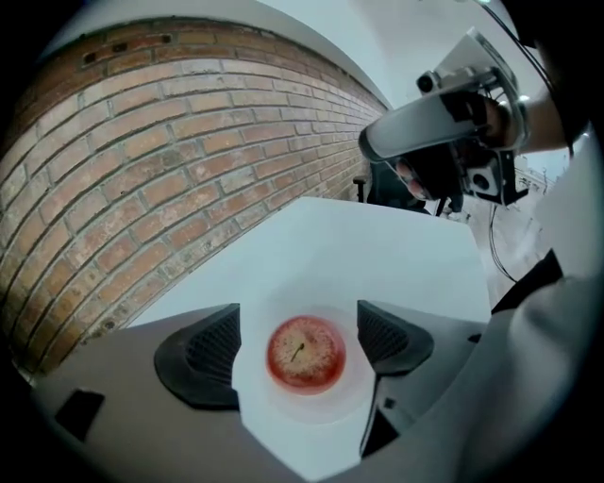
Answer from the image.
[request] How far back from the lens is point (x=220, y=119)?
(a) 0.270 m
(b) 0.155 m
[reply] (a)
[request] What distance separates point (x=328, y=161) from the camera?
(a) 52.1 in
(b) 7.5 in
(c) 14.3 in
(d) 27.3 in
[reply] (d)
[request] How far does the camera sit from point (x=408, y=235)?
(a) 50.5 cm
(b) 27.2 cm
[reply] (b)
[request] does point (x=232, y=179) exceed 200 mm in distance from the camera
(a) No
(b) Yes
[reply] (b)
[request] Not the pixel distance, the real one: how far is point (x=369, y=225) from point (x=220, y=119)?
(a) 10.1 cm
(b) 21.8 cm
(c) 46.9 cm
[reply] (c)
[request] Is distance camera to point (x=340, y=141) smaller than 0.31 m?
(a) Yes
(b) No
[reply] (b)
